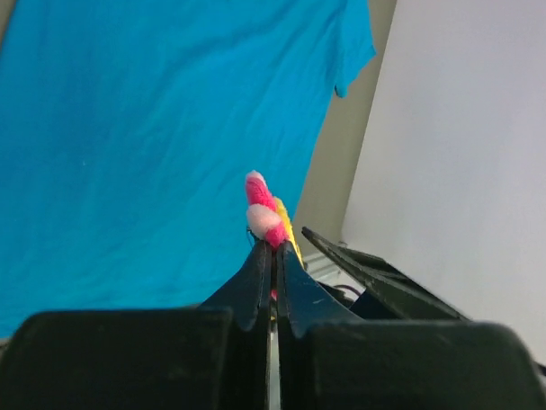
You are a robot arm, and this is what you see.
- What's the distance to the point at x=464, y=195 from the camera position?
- Seen from the camera, the point at x=464, y=195 lies at a depth of 0.719m.
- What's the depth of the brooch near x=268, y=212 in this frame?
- The brooch near x=268, y=212 is at a depth of 0.141m.
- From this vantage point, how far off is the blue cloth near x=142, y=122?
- The blue cloth near x=142, y=122 has a depth from the camera of 0.330m.
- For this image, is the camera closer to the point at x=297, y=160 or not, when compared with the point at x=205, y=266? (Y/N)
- N.
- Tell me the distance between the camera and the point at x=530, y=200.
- The point at x=530, y=200 lies at roughly 0.660m from the camera.
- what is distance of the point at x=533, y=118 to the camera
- The picture puts the point at x=533, y=118 at a depth of 0.656m.
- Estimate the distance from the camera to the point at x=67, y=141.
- The point at x=67, y=141 has a depth from the camera of 0.280m.
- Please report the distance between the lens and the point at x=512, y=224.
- Looking through the camera, the point at x=512, y=224 is about 0.675m away.
